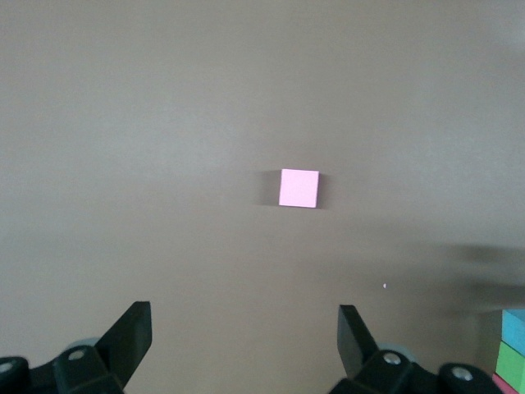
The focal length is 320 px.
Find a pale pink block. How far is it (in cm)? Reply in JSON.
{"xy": [299, 184], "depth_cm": 52.5}
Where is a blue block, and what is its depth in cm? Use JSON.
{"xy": [513, 330], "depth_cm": 55.7}
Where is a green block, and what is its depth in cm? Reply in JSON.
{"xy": [511, 361], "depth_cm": 55.8}
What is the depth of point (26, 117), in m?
0.608
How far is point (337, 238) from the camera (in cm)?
59.0
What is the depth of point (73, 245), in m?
0.619
